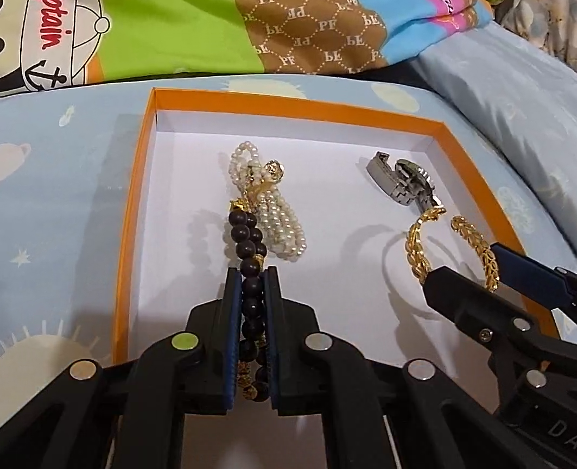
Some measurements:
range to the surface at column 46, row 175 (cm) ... 14.2
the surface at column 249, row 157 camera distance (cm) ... 17.5
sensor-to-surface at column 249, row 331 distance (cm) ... 10.8
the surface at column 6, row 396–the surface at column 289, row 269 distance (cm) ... 13.9
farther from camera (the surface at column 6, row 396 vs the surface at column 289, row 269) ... surface at column 289, row 269
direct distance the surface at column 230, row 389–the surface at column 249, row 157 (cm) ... 13.0
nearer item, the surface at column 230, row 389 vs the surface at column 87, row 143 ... surface at column 230, row 389
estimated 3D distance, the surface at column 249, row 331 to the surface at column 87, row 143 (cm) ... 14.3
